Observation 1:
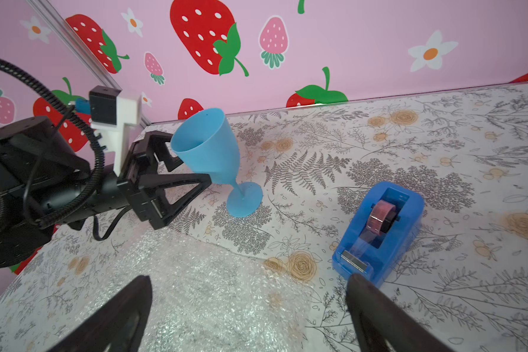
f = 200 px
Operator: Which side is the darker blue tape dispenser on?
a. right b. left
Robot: a
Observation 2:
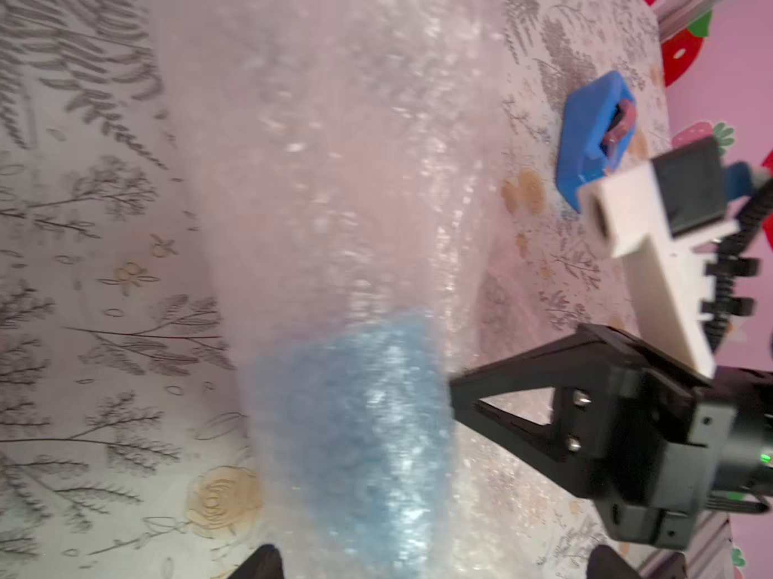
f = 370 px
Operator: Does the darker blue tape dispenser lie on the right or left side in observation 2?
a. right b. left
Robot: a
